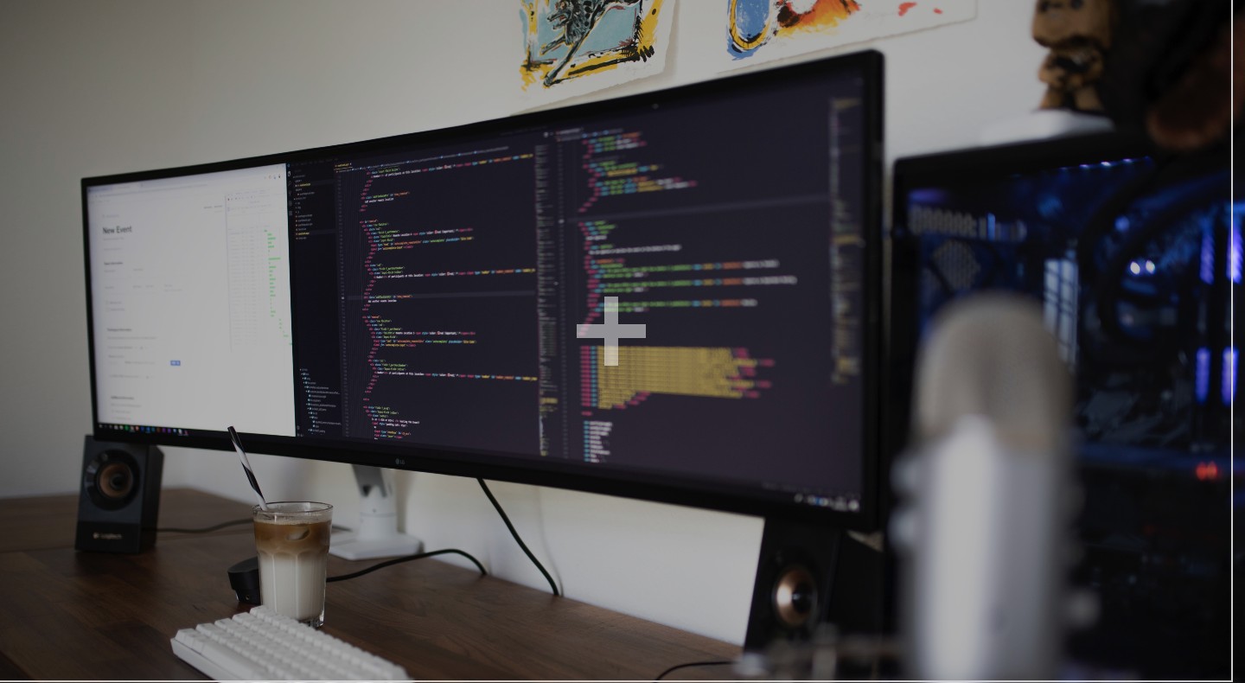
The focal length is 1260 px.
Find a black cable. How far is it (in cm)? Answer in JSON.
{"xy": [407, 560], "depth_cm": 165.3}
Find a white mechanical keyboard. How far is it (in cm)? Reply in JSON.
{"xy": [275, 651], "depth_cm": 119.7}
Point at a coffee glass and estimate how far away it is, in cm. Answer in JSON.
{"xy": [293, 558], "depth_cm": 136.2}
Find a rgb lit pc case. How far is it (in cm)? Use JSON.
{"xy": [1120, 346], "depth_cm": 99.3}
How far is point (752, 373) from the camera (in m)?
1.11
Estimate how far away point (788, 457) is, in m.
1.10
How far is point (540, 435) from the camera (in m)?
1.28
